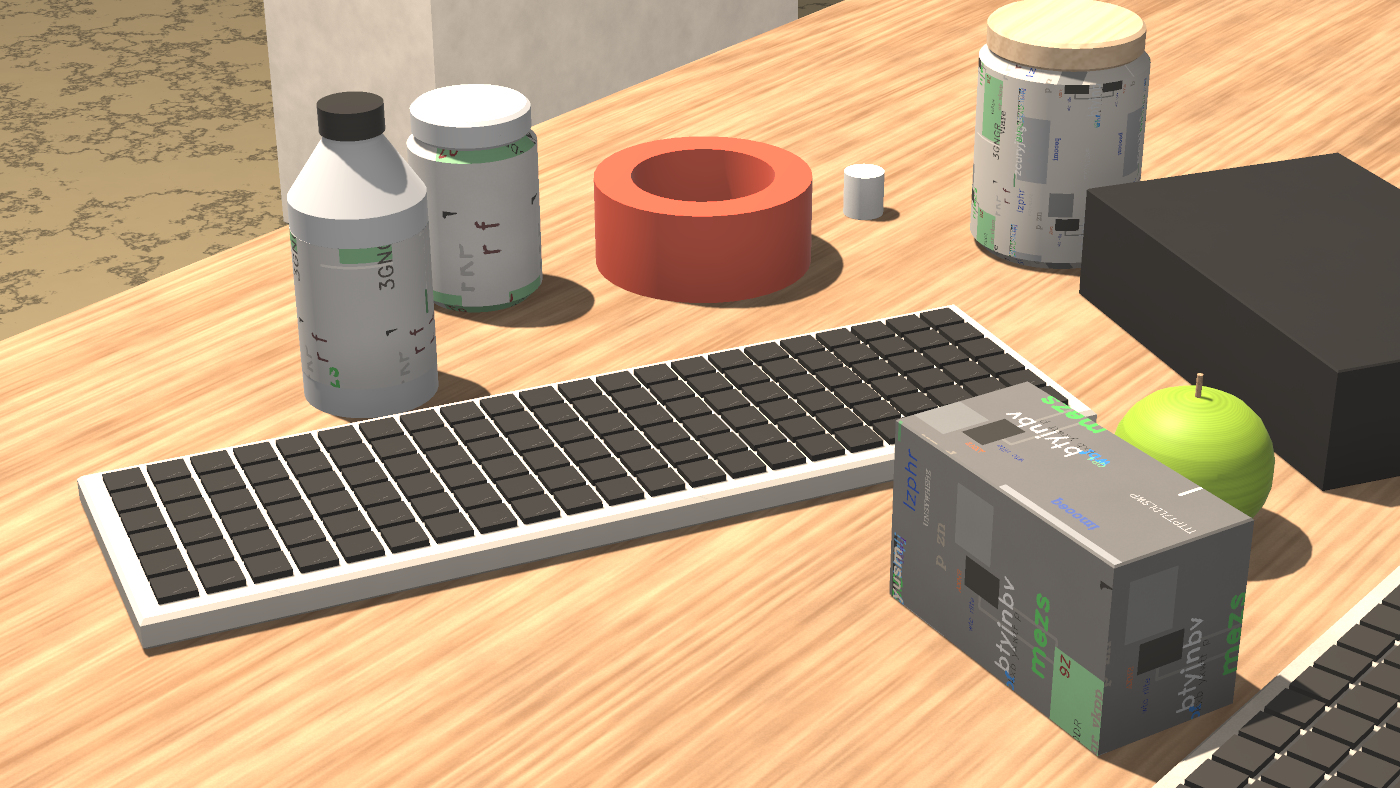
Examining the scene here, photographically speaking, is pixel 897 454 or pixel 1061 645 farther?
pixel 897 454

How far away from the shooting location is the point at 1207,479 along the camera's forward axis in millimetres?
945

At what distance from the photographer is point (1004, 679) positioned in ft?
2.91

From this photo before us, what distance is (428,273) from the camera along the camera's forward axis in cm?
108.2

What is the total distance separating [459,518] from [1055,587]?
0.856 ft

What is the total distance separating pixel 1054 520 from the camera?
83.8 centimetres

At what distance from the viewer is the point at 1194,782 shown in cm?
80.4

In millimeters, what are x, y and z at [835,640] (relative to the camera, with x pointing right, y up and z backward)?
(53, -97, -916)

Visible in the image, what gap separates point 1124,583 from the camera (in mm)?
816

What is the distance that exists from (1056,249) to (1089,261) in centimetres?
3.8

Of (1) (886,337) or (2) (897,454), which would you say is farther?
(1) (886,337)

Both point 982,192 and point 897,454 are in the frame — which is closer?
point 897,454

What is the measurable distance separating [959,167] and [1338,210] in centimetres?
27.4

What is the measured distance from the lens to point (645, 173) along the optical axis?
1.25 meters

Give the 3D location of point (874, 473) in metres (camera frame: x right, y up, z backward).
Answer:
(0.076, -0.035, -1.023)

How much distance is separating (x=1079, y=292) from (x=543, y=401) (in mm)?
308

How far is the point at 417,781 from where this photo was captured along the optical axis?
835 mm
